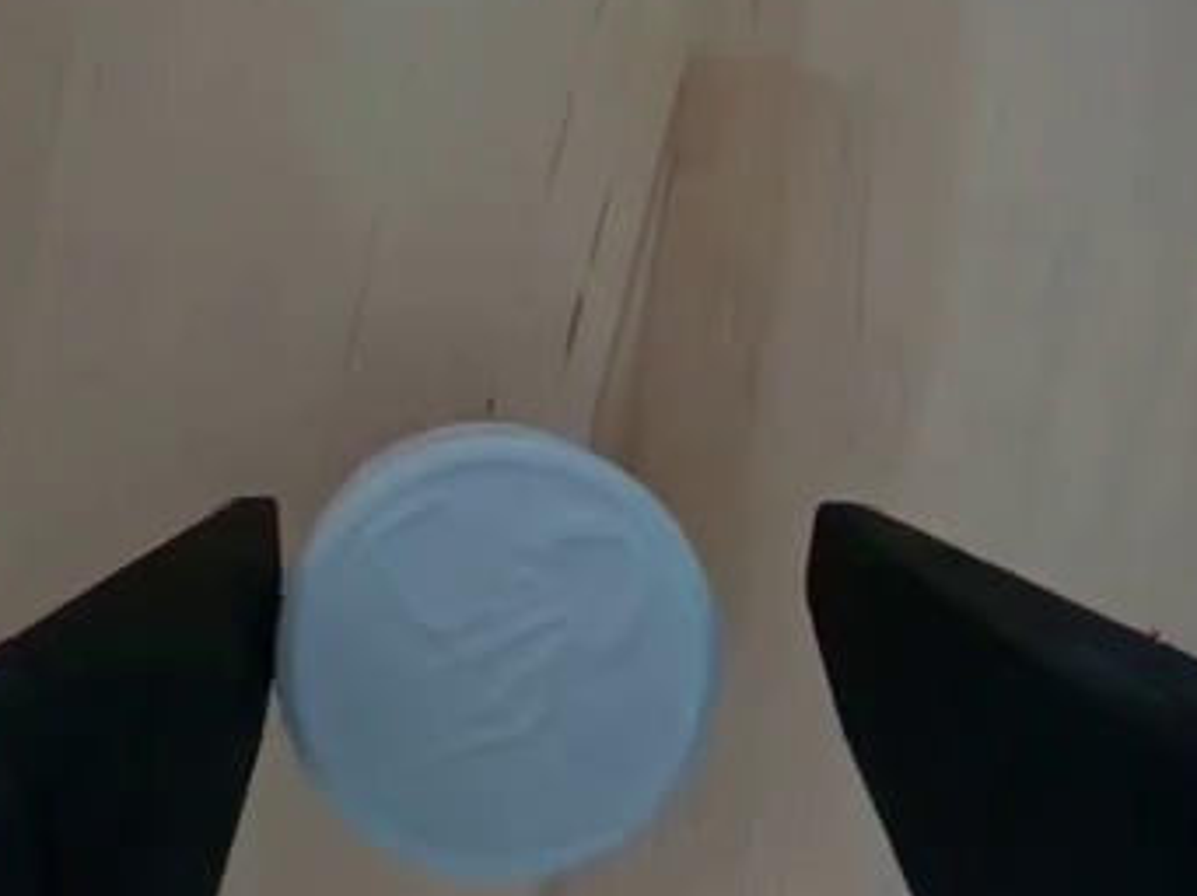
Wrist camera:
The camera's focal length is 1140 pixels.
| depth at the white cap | 4 inches |
